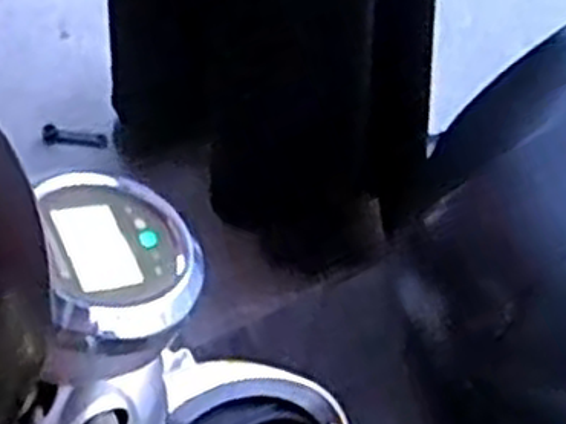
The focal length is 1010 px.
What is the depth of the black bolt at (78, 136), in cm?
166.7
